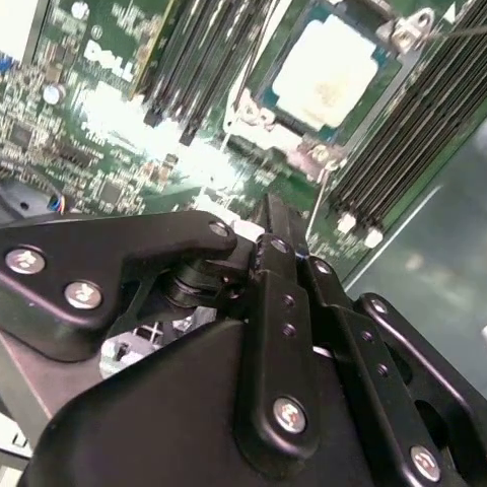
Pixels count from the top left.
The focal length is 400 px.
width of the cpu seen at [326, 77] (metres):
0.043
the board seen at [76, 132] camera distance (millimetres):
232
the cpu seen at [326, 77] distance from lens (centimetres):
20.8
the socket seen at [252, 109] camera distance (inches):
8.6
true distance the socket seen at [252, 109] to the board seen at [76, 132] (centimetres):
10.3
